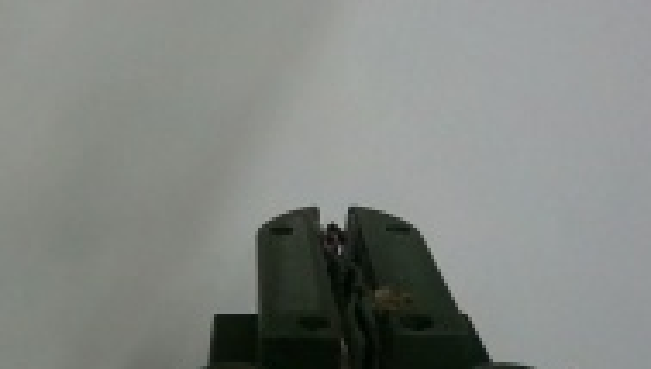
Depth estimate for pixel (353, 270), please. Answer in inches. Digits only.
4.0
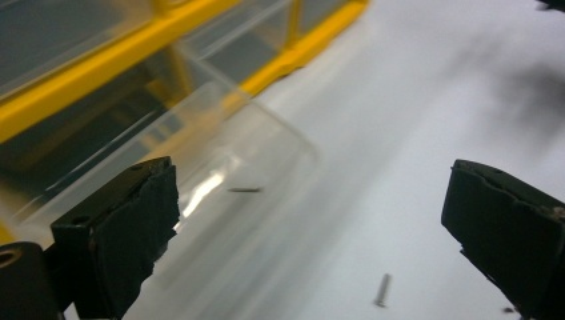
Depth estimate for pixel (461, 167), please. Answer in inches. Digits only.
3.3
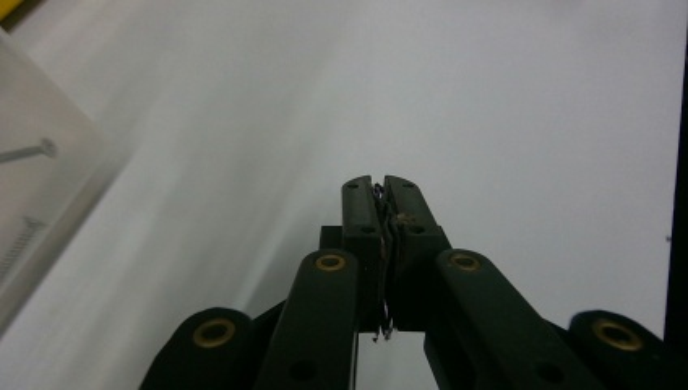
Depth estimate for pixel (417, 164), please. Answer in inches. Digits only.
6.2
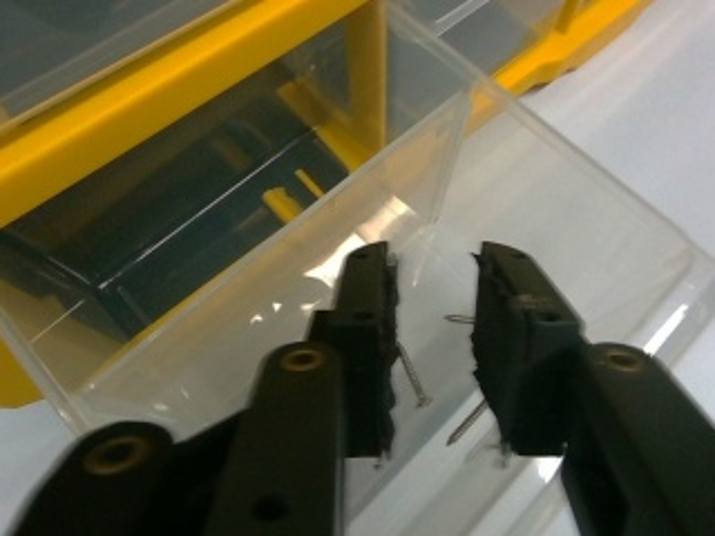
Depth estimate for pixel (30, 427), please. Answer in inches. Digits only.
7.4
